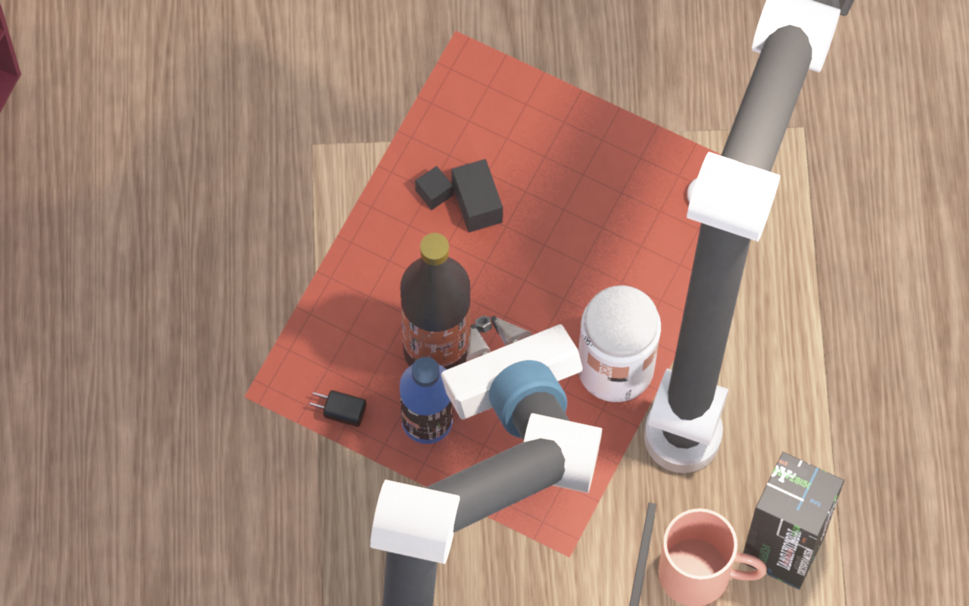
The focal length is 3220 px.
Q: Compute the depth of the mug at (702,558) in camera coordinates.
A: 355 centimeters
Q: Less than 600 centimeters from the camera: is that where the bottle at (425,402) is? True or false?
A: true
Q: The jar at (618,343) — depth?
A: 349 centimeters
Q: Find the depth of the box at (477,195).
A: 367 centimeters
